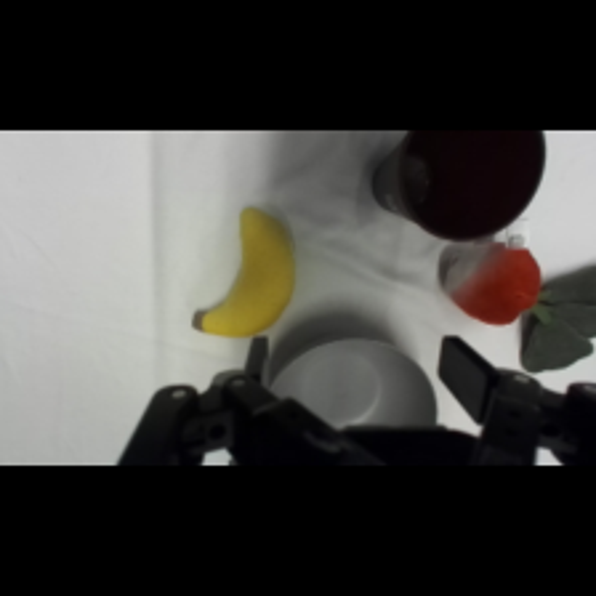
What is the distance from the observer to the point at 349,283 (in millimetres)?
353

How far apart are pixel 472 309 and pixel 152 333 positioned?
1.104 ft

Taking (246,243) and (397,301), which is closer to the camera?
(246,243)

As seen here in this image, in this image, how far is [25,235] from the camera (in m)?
0.328

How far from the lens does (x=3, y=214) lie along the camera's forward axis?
322 mm

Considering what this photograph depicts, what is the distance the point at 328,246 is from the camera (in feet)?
1.122

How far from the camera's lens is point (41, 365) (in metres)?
0.365

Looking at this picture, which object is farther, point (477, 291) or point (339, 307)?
point (339, 307)

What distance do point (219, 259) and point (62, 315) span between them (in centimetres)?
18.4

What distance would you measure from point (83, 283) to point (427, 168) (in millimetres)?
375

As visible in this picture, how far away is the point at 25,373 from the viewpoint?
367mm

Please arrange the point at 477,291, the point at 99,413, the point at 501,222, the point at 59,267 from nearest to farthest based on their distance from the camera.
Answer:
1. the point at 501,222
2. the point at 477,291
3. the point at 59,267
4. the point at 99,413

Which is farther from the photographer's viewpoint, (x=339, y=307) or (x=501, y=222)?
(x=339, y=307)

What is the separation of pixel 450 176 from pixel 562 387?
307 mm

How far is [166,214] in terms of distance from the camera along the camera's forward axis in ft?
1.076

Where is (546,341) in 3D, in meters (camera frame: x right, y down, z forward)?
(0.277, 0.045, 0.360)

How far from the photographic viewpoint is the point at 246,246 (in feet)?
1.020

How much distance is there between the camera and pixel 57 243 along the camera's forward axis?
33.1 cm

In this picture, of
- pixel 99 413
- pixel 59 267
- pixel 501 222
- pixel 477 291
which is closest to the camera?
pixel 501 222

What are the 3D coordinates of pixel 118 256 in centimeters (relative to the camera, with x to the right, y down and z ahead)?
(-18.9, -4.8, 33.7)

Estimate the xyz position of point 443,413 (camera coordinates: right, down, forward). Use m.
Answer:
(0.179, 0.140, 0.401)

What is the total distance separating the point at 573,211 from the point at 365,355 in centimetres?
26.9
